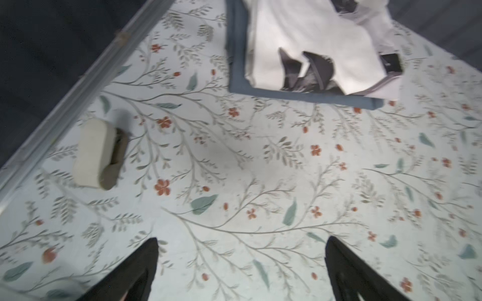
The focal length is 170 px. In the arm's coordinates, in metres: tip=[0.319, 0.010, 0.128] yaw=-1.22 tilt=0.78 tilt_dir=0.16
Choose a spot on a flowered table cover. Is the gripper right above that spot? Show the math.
Flowered table cover: at (248, 177)
Going straight down, the gripper lands at: (221, 226)
Error right in the picture ≈ 0.033 m
Error up in the picture ≈ 0.054 m
Picture right, in the arm's axes = (cos(yaw), sin(yaw)) = (cos(-1.22), sin(-1.22)) = (0.344, -0.939)
Picture up, in the arm's axes = (-sin(yaw), cos(yaw)) = (0.939, 0.344)
Move = error right × picture right + error up × picture up = 0.033 × (0.344, -0.939) + 0.054 × (0.939, 0.344) = (0.062, -0.012) m
Goal = tip + move = (0.319, 0.010) + (0.062, -0.012) = (0.381, -0.002) m
Distance to move = √(0.062² + (-0.012)²) = 0.063 m
Lined up (within 0.02 m)? 0.063 ≥ 0.02, so no
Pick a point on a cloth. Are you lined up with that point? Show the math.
Cloth: at (236, 13)
Going straight down, the gripper lands at: (221, 226)
Error right in the picture ≈ 0.010 m
Error up in the picture ≈ 0.265 m
Picture right, in the arm's axes = (cos(yaw), sin(yaw)) = (cos(-1.22), sin(-1.22)) = (0.344, -0.939)
Picture up, in the arm's axes = (-sin(yaw), cos(yaw)) = (0.939, 0.344)
Move = error right × picture right + error up × picture up = 0.010 × (0.344, -0.939) + 0.265 × (0.939, 0.344) = (0.252, 0.082) m
Goal = tip + move = (0.319, 0.010) + (0.252, 0.082) = (0.571, 0.092) m
Distance to move = √(0.252² + 0.082²) = 0.265 m
Lined up (within 0.02 m)? 0.265 ≥ 0.02, so no
